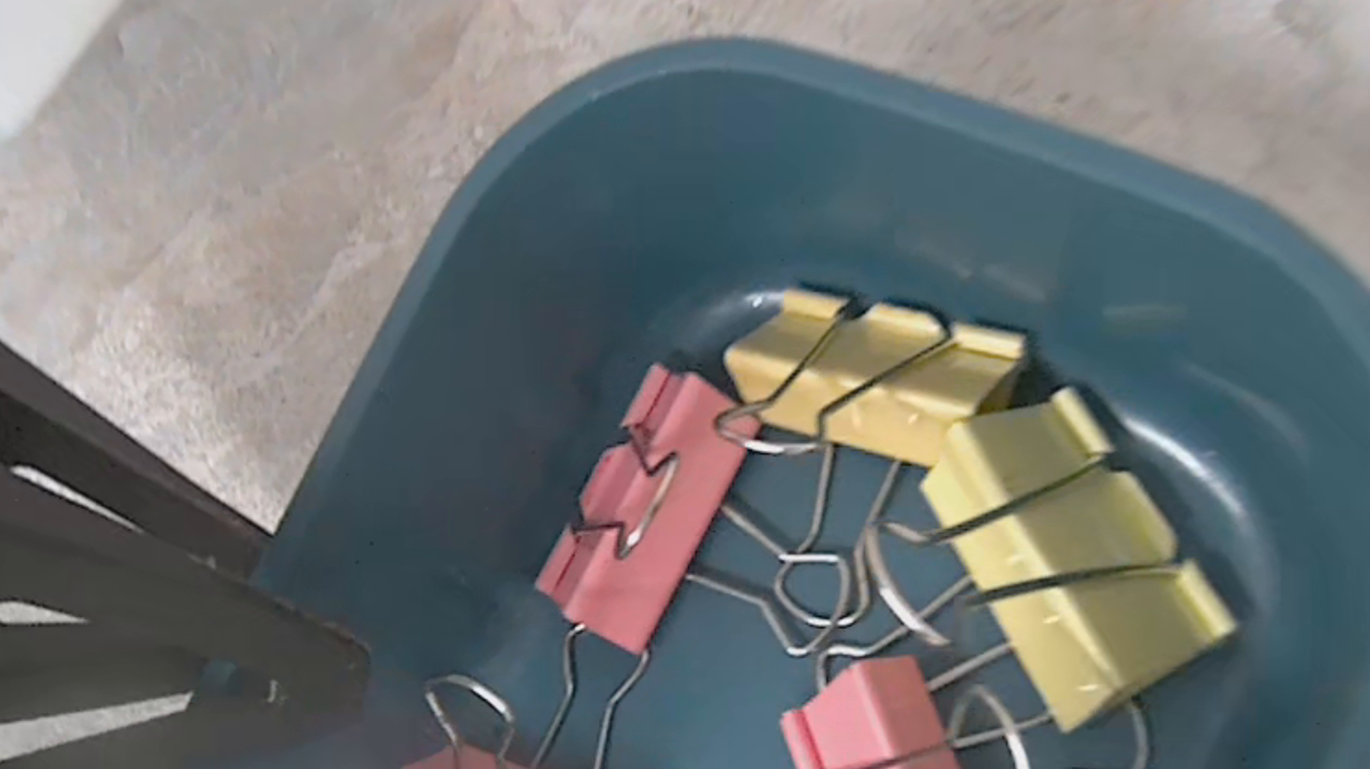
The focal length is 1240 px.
<question>In the wrist camera image, does the yellow clip @ [868, 379] need to be moved right or left to be at the pink clip @ [659, 479]?</question>
<answer>left</answer>
<question>Is the yellow clip @ [868, 379] less broad than 5.9 cm?</question>
<answer>Yes</answer>
